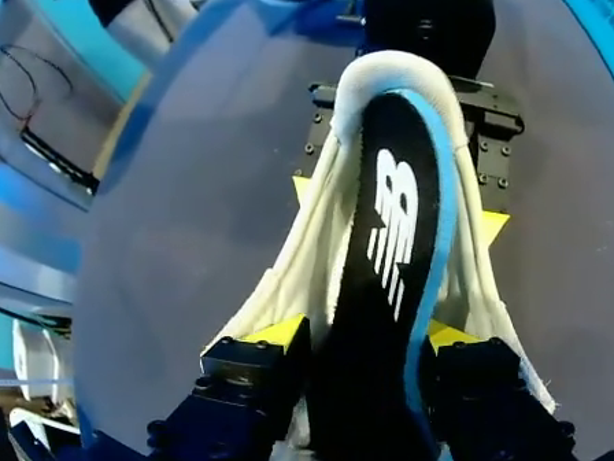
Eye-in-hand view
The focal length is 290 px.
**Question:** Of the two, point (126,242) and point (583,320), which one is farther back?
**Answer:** point (126,242)

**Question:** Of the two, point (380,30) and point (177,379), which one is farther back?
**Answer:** point (177,379)

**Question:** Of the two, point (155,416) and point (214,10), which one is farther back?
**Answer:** point (214,10)

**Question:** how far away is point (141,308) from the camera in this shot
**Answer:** approx. 23.8 cm

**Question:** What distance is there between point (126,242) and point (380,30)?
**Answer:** approx. 29.9 cm

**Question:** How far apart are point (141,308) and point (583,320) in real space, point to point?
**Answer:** approx. 36.3 cm

